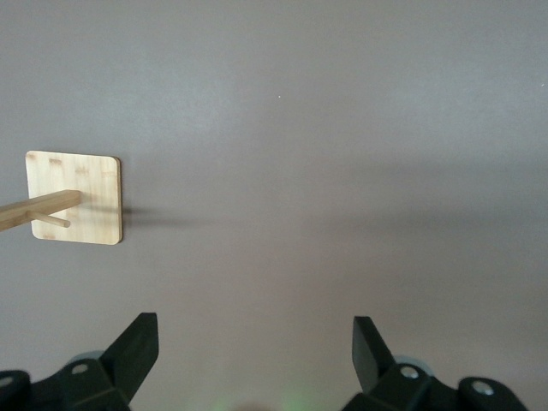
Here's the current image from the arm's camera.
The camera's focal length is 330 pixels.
### What's the z-distance of the spot at pixel (77,330) from the camera? Roughly is fine.
around 65 cm

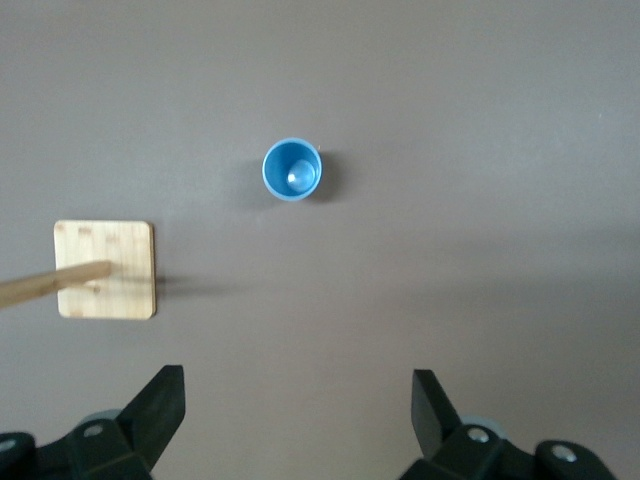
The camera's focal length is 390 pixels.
### What's the z-distance of the spot at pixel (151,388) from the camera? Roughly is fine.
around 13 cm

